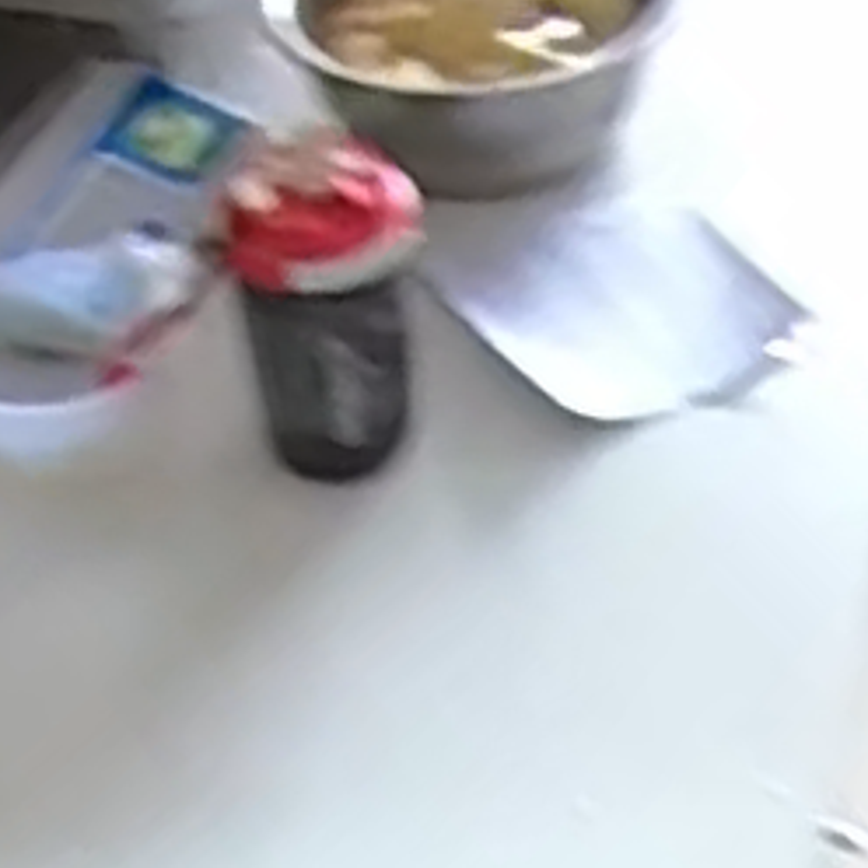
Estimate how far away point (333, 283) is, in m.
0.969
